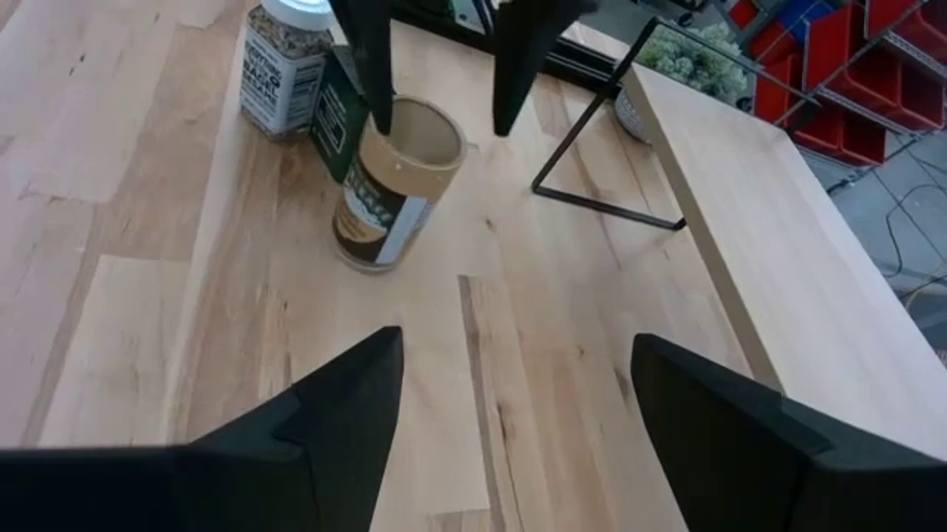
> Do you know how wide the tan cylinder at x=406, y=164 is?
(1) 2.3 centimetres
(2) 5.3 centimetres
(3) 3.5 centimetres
2
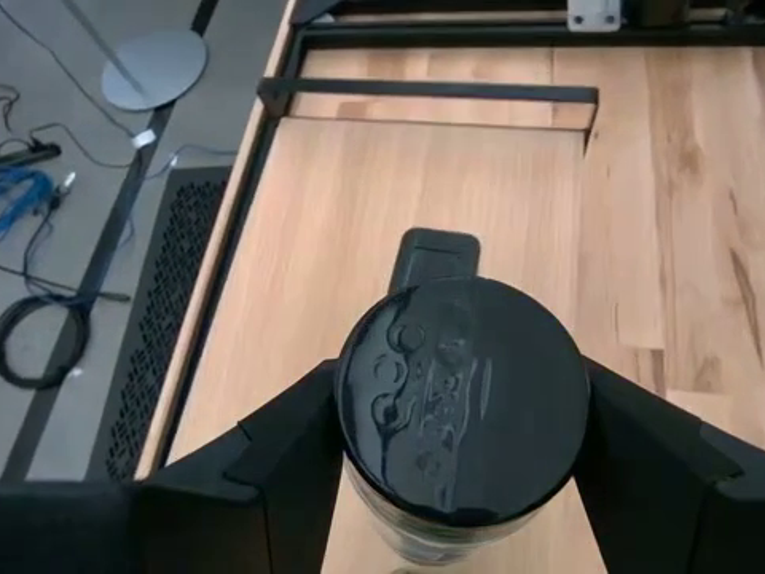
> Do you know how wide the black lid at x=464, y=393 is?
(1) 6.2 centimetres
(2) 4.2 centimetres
2
